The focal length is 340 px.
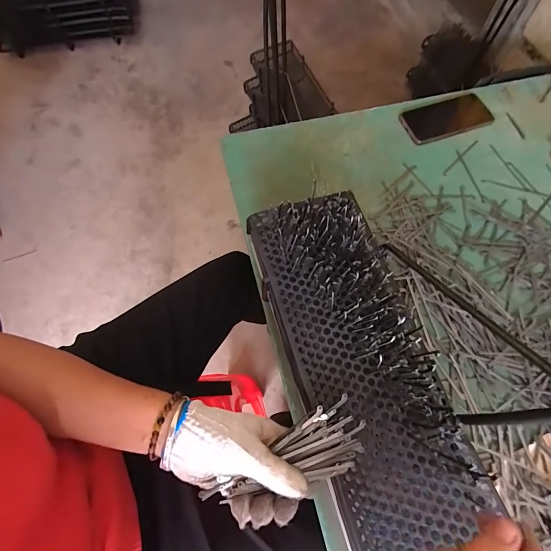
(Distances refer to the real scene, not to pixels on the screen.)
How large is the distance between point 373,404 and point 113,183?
52.27 inches

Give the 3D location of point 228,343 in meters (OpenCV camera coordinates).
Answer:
(-0.146, 0.212, 1.054)

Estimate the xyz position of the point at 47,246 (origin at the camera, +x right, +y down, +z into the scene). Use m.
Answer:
(-0.814, -0.103, 1.197)

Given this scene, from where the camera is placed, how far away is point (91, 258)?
1.178 m

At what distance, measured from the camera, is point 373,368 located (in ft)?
1.192

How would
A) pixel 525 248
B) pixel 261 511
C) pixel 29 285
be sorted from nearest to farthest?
pixel 261 511 → pixel 525 248 → pixel 29 285

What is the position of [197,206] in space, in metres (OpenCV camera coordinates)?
(-0.298, -0.261, 1.278)

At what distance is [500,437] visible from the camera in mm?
409

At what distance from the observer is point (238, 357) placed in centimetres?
104.7

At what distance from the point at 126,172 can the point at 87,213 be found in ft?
0.717

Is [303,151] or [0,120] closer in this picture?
[303,151]

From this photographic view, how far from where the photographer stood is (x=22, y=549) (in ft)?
0.731

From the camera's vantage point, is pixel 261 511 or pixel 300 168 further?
pixel 300 168

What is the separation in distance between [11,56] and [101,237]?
1266mm

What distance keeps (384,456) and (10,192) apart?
5.084ft

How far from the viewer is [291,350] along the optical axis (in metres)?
0.373

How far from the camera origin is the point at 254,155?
589 mm

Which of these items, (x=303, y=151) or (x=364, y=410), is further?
(x=303, y=151)

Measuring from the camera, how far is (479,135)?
2.023ft

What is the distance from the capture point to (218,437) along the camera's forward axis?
28.8 centimetres

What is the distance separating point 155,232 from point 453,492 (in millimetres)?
1140

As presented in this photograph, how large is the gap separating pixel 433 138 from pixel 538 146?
7.49 inches

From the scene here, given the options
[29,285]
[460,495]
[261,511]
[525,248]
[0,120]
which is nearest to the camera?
[261,511]
